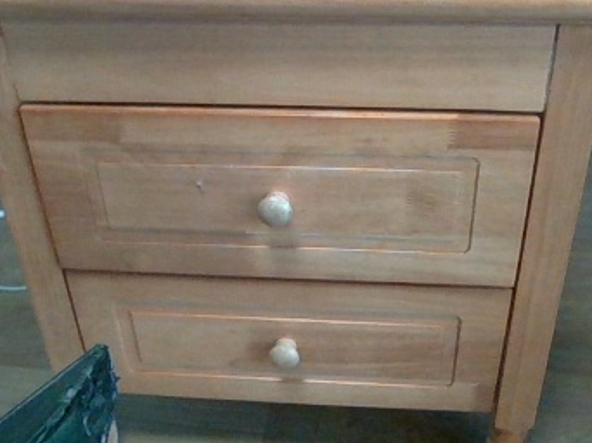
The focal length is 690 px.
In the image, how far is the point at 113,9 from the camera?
0.442 meters

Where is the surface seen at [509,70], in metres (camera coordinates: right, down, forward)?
(0.140, -0.099, 0.441)

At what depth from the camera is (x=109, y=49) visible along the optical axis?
469 millimetres

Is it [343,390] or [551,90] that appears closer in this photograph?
[551,90]

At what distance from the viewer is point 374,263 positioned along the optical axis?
53.8 cm

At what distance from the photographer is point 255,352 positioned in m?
0.612

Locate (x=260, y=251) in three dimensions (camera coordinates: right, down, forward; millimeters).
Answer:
(-27, 24, 545)

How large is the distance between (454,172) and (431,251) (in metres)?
0.072

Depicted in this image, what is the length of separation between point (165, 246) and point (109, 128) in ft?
0.347

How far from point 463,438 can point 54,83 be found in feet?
1.737

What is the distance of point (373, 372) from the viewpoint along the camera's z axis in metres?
0.609

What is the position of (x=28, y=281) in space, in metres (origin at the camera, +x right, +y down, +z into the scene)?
(-0.226, 0.051, 0.595)

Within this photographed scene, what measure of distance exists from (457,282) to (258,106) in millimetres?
208

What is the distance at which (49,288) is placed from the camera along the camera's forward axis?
0.596 m

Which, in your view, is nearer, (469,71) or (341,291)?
(469,71)

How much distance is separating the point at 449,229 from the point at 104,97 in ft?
0.875

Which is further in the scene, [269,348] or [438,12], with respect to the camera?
[269,348]

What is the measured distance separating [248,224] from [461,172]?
165mm

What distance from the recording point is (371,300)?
562 millimetres

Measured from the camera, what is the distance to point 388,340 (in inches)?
23.01

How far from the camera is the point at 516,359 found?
1.893 ft
